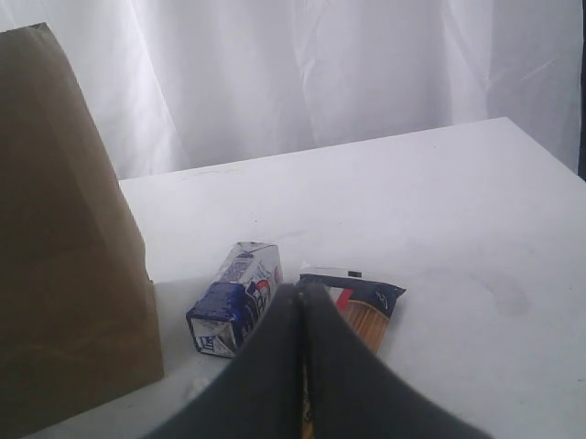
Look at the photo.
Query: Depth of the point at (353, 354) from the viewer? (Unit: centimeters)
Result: 8.1 centimeters
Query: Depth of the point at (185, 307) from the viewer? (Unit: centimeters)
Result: 43.8 centimeters
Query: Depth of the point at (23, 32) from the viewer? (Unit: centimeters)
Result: 23.4 centimeters
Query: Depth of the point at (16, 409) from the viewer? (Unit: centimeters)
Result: 33.3 centimeters
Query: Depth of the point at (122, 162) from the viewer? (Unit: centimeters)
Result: 88.2 centimeters
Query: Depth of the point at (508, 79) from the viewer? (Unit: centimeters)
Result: 71.4 centimeters
